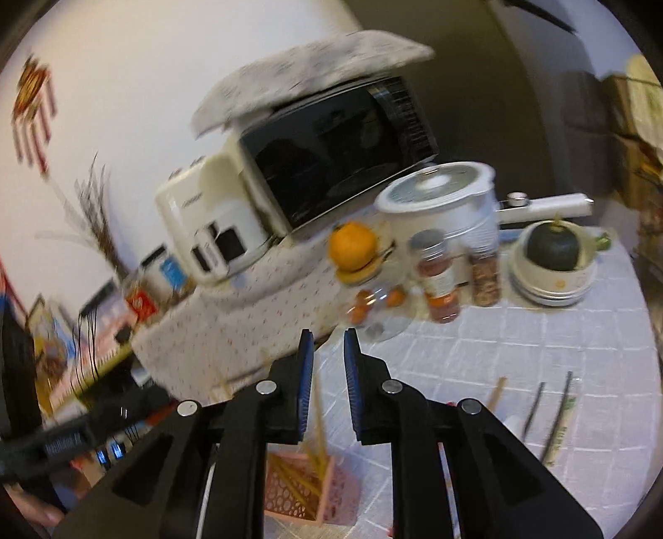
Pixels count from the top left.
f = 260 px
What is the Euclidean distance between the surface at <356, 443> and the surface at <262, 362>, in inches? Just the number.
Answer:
16.9
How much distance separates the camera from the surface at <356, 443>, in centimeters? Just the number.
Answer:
28.4
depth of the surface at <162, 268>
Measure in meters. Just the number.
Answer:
0.560
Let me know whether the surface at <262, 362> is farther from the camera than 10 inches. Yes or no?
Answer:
yes
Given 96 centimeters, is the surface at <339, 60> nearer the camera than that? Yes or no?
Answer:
yes
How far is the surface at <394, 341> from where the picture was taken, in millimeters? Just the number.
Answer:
410
